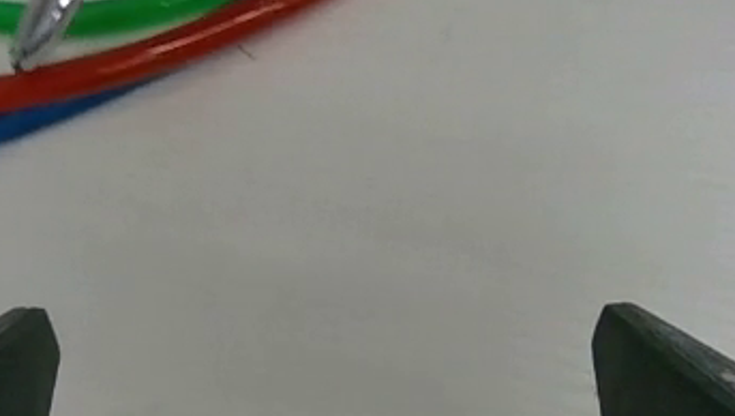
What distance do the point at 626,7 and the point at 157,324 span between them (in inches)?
7.21

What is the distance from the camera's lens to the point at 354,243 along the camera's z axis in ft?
0.957

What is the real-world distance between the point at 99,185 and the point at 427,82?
11.6cm

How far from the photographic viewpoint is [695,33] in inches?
11.72

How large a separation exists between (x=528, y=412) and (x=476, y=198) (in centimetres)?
6.7

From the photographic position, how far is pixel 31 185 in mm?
318

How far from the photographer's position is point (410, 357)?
0.908ft

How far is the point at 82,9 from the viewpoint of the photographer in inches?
12.89

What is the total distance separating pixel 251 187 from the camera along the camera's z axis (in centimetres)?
30.4

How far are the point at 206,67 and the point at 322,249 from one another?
0.265 feet

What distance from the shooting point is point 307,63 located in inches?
12.48

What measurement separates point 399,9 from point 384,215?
75 mm

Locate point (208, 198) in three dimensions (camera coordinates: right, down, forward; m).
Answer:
(-0.053, -0.003, 0.305)

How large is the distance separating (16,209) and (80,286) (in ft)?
0.130

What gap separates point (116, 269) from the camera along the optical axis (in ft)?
0.991

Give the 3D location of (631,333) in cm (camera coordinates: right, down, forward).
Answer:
(3.7, 1.8, 13.1)

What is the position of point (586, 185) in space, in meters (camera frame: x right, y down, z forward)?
(0.067, -0.007, 0.286)

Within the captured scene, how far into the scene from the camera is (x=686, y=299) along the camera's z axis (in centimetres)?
27.0

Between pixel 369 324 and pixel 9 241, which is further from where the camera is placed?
pixel 9 241

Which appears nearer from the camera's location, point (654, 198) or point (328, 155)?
point (654, 198)

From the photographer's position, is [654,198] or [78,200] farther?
[78,200]
